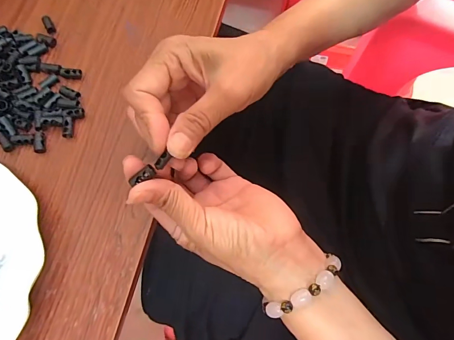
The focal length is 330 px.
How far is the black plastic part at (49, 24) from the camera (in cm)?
34.4
